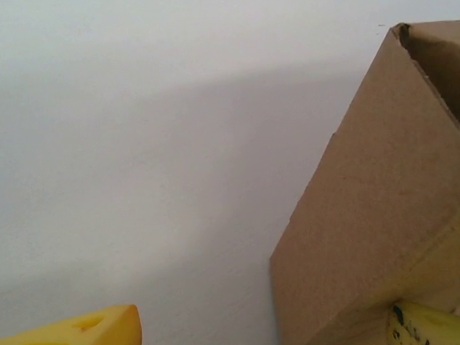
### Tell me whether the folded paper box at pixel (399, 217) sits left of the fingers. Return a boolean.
False

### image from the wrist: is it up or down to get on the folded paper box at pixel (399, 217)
For the jaws to point directly at the folded paper box at pixel (399, 217), the camera frame direction is up.

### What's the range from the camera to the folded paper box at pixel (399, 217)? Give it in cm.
From the viewpoint of this photo, the folded paper box at pixel (399, 217) is 7.2cm away.

